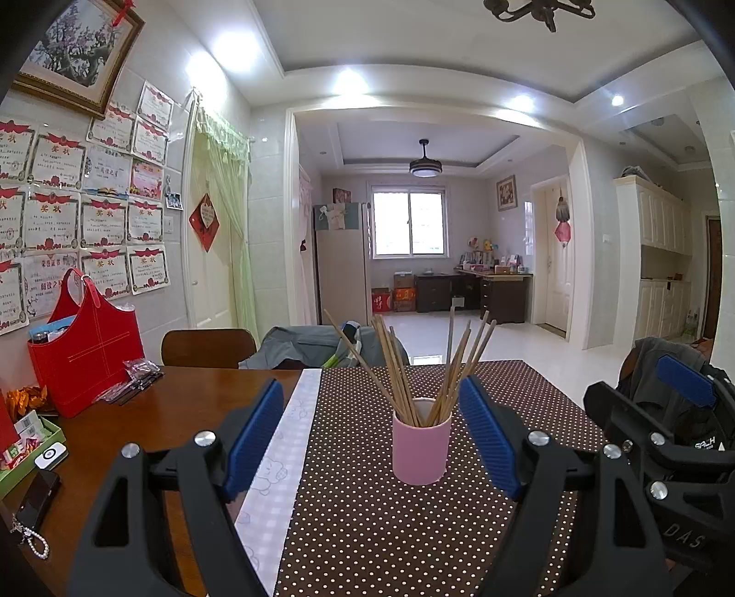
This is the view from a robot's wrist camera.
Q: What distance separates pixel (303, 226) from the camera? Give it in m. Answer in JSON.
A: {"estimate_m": 2.95}
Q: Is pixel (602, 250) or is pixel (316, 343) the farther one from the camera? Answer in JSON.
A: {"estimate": "pixel (602, 250)"}
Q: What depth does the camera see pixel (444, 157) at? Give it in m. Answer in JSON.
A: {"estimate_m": 4.08}
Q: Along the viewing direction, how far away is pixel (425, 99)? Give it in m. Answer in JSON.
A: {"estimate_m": 2.06}
